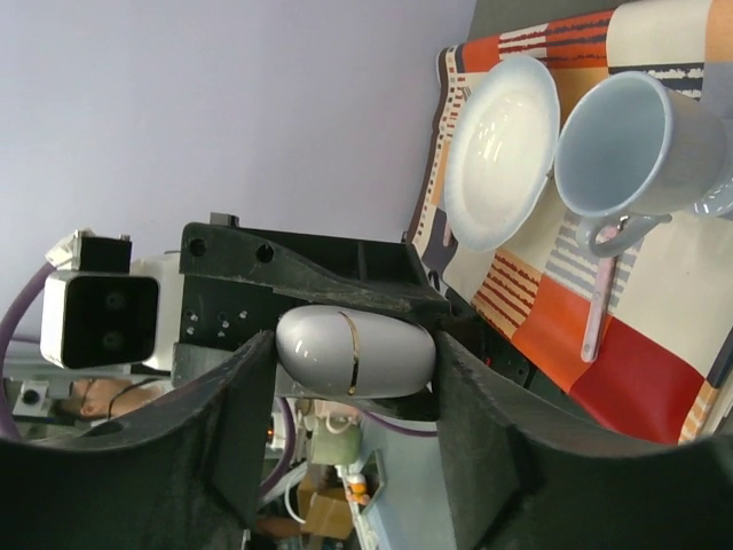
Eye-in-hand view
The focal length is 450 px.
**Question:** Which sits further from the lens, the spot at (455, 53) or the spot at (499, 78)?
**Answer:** spot at (455, 53)

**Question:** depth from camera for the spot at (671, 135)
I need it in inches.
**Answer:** 9.1

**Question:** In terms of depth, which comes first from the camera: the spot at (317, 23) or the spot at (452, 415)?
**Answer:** spot at (452, 415)

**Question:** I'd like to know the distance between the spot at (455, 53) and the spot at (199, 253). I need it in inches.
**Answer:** 23.0

